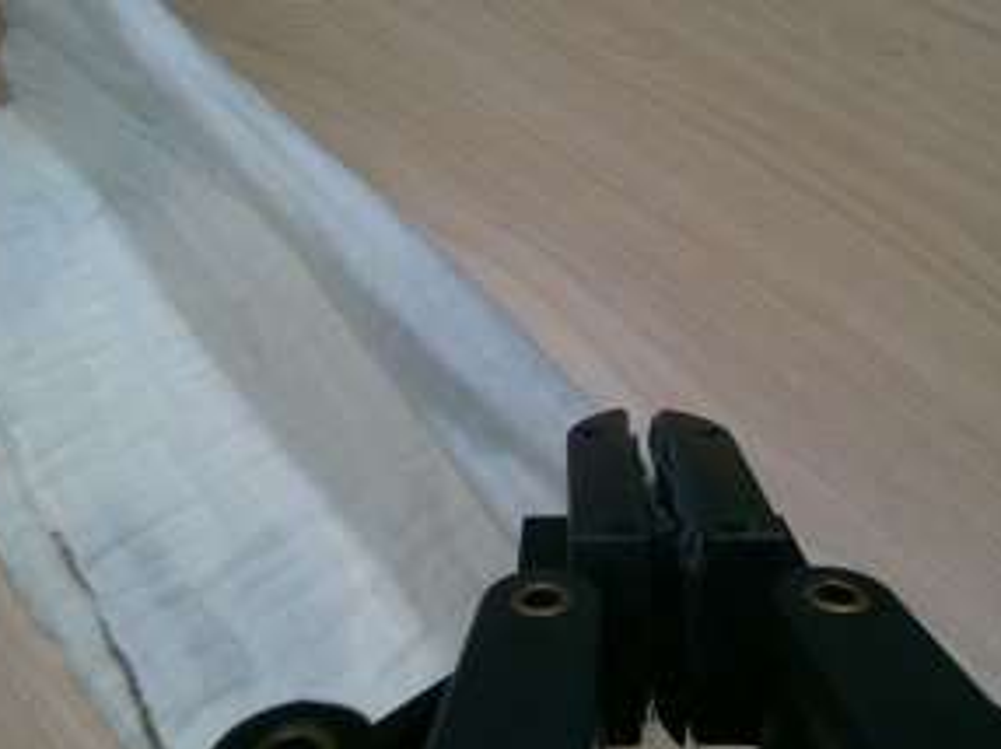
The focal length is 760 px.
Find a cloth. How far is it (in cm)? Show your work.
Pixel: (257, 414)
Edge pixels: (1, 555), (371, 193)
Apparent span = √((371 − 1)² + (555 − 193)²) = 518 px
Real span ≈ 12.6 cm
Distance from the camera = focal length × real span / apparent span = 760 × 12.6 / 518 = 18.5 cm
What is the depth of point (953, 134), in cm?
24.5
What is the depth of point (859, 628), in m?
0.065
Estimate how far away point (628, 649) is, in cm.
7.5
